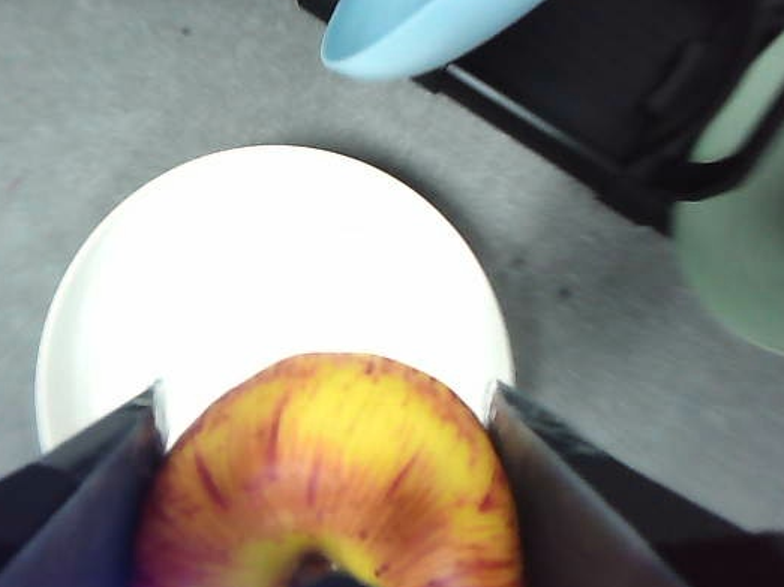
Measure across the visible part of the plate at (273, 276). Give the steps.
Actual span ≈ 18.8 cm
Opposite edges: (50, 307), (485, 277)
Apparent span = √((485 - 50)² + (307 - 277)²) = 436 px
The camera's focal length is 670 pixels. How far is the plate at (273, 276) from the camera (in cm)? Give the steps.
Distance = focal length · actual span / apparent span = 670 · 18.8 / 436 = 28.9 cm
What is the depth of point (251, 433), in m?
0.10
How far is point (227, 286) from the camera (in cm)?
31.4
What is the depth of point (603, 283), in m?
0.30
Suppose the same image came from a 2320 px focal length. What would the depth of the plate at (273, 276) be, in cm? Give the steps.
Distance = focal length · actual span / apparent span = 2320 · 18.8 / 436 = 100.0 cm
